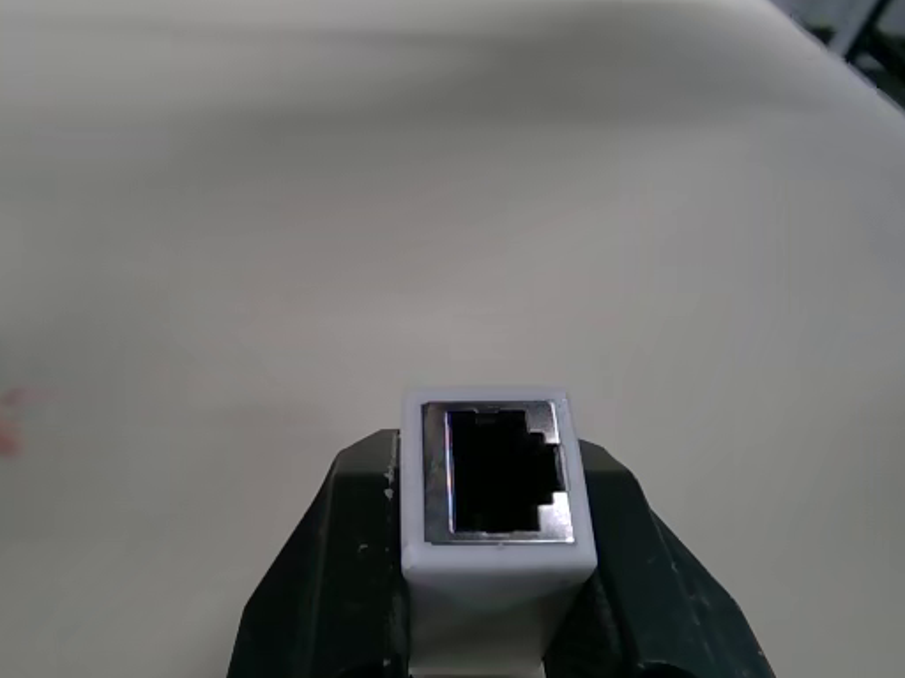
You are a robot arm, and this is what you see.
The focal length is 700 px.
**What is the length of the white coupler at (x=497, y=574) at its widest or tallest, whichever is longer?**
3.4 centimetres

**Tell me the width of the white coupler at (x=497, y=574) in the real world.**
1.8 centimetres

